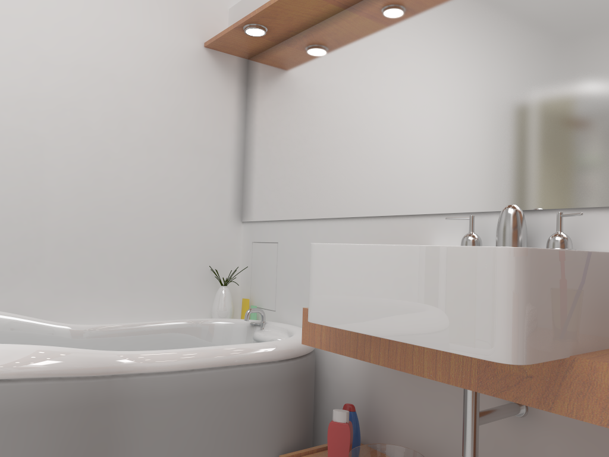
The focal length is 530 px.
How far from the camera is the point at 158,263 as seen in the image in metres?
2.55

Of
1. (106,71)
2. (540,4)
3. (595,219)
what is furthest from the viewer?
(106,71)

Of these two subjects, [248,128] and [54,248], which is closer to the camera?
[54,248]

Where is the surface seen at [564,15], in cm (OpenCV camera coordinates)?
(73, -59, 147)

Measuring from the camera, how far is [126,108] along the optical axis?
2.47 m

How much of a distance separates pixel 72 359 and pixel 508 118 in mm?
1428

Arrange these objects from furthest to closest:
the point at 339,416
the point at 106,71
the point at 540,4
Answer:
1. the point at 106,71
2. the point at 339,416
3. the point at 540,4

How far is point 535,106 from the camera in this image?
1527mm

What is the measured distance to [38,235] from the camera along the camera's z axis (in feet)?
7.34

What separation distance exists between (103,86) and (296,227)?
1.09 m

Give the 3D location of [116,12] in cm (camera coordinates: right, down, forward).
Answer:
(-87, -100, 244)

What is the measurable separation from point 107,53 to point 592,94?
2004 millimetres

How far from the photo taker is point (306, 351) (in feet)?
6.54

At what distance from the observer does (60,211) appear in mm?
2289

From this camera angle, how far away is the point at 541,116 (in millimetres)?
1512

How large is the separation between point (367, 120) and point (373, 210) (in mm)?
365

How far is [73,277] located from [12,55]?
3.15 feet

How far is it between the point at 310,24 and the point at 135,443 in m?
1.85

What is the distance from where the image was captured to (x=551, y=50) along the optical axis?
1498 millimetres

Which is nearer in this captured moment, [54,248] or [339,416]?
[339,416]

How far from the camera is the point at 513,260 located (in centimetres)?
98

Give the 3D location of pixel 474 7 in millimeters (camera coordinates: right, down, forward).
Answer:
(553, -718, 1713)

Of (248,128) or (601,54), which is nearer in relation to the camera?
(601,54)
